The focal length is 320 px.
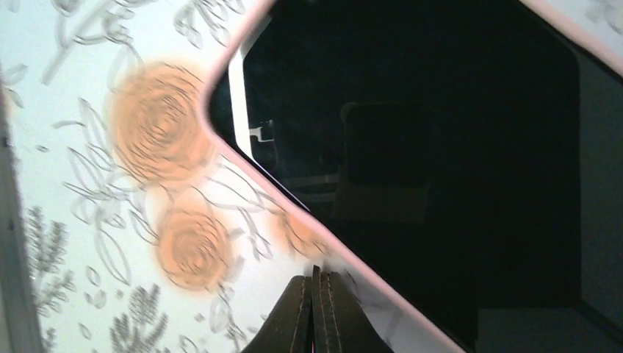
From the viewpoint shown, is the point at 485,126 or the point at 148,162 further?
the point at 148,162

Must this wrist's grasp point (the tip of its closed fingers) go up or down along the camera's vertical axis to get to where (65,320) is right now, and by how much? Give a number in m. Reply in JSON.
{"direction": "down", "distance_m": 0.017}

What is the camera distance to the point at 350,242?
92 mm

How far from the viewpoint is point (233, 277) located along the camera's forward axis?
10.1 cm

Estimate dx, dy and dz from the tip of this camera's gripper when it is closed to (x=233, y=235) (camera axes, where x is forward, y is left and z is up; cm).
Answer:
(0.4, 2.7, 1.6)

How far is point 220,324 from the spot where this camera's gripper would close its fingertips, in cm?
3.6

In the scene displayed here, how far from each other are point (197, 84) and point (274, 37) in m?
0.028

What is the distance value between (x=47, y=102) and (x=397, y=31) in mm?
116

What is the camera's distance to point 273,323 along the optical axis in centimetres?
6.3

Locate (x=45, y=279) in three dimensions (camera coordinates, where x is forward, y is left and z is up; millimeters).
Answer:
(114, 97, -36)

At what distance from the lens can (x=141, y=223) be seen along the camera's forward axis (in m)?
0.105

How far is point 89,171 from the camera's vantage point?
106 mm

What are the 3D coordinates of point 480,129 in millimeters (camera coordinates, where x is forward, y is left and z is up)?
(82, -44, 13)

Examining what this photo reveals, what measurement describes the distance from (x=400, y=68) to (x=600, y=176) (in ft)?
0.186

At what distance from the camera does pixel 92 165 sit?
106 mm

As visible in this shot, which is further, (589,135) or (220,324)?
(220,324)

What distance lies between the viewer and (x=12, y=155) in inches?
4.37

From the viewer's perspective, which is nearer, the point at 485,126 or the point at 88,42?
the point at 485,126

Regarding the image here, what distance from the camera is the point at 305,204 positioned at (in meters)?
0.093

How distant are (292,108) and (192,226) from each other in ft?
0.164

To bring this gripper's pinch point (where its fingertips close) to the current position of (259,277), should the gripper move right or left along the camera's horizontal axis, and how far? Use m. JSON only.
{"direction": "left", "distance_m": 0.019}

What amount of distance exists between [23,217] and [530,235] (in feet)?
0.539

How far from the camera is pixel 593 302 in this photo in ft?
0.267

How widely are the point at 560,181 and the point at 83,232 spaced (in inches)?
5.80

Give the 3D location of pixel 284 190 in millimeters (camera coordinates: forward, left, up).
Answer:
(94, 8, -3)
